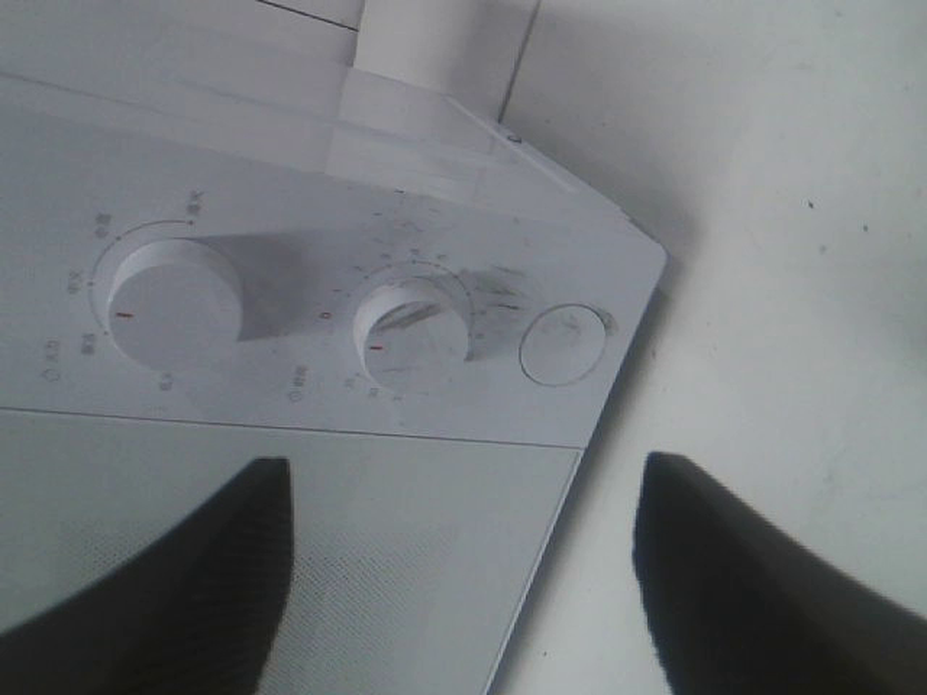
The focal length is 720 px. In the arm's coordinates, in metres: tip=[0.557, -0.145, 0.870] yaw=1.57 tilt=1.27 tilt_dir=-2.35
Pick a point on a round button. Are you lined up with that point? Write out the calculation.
Round button: pixel (565, 346)
Spot straight below the gripper: right of the picture
Error right in the picture ≈ -0.108 m
Error up in the picture ≈ 0.075 m
Picture right, in the arm's axes = (cos(yaw), sin(yaw)) = (cos(1.57), sin(1.57)) = (0.001, 1.000)
Picture up, in the arm's axes = (-sin(yaw), cos(yaw)) = (-1.000, 0.001)
Move = error right × picture right + error up × picture up = -0.108 × (0.001, 1.000) + 0.075 × (-1.000, 0.001) = (-0.075, -0.108) m
New position = tip + move = (0.557, -0.145) + (-0.075, -0.108) = (0.482, -0.253) m
Length of the move = √((-0.075)² + (-0.108)²) = 0.131 m
Lined up (within 0.02 m)? 0.131 ≥ 0.02, so no
